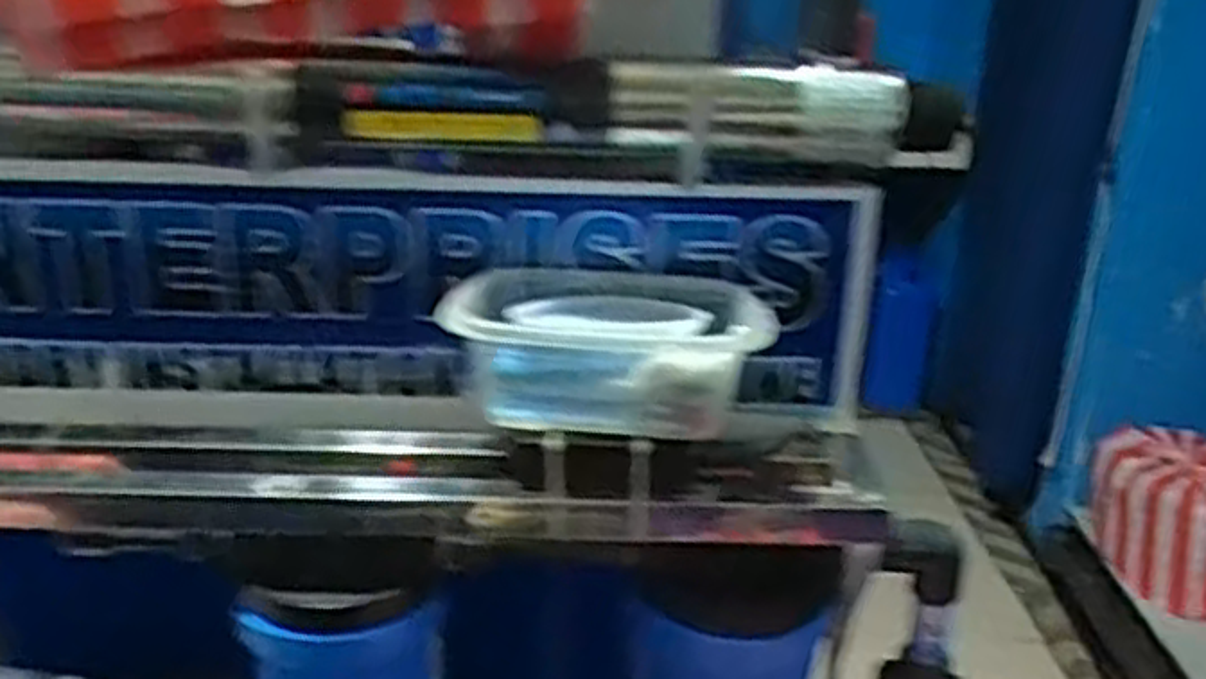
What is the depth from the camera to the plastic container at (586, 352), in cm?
67.0
